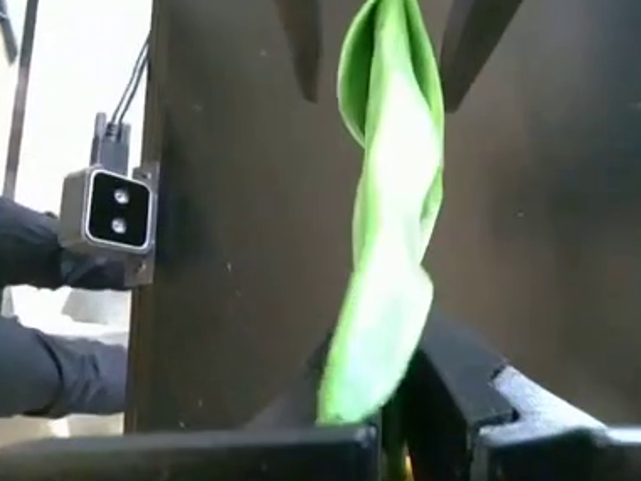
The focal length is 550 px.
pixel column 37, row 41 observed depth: 197.6 centimetres
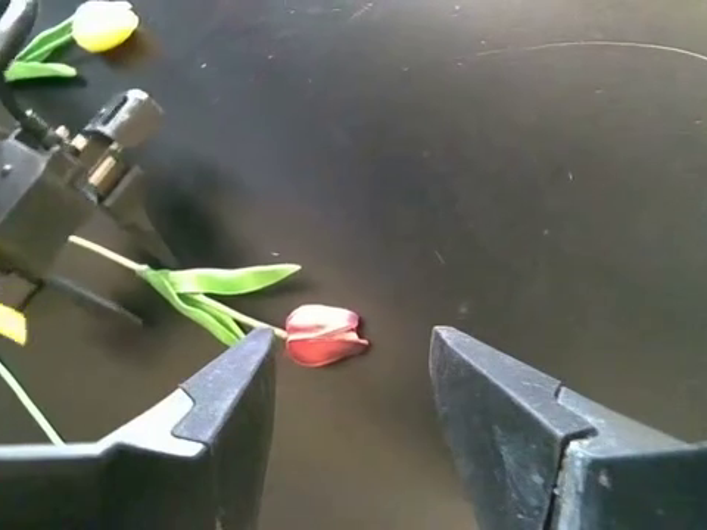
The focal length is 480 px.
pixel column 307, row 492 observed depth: 28.3 centimetres
